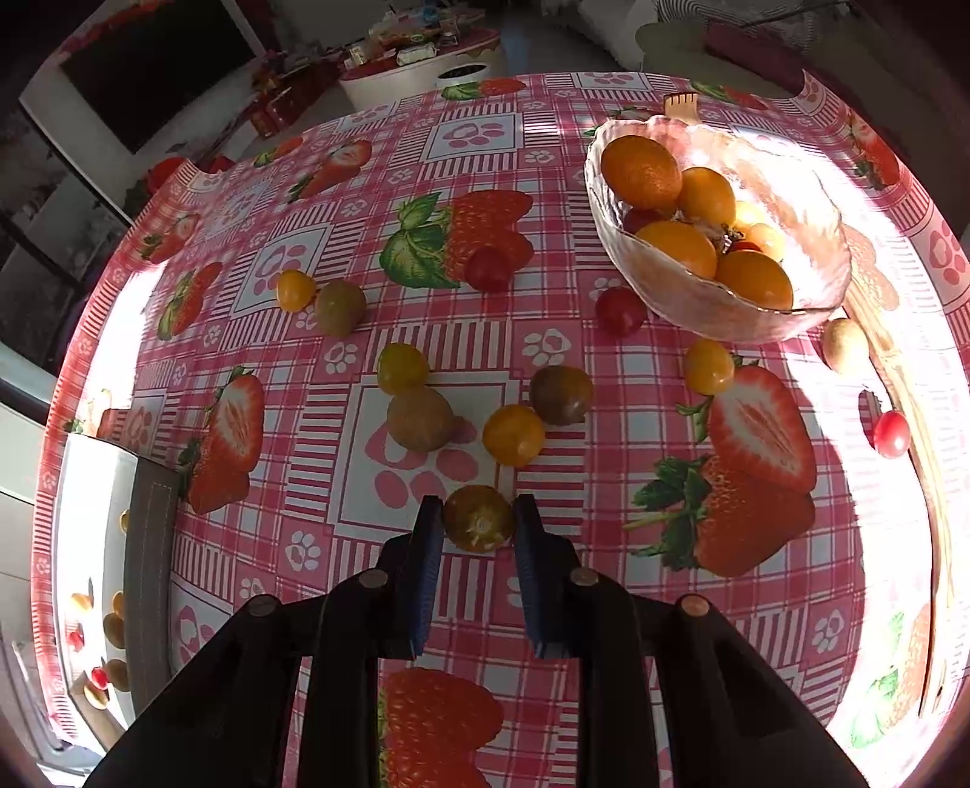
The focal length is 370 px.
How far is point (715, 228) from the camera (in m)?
0.123
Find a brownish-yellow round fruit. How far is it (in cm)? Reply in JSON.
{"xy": [479, 524], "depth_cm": 11.0}
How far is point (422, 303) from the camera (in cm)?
17.1
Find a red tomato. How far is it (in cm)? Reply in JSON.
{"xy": [621, 313], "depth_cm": 12.9}
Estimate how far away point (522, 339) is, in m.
0.152
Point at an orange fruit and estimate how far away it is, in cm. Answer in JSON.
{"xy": [638, 168], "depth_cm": 11.4}
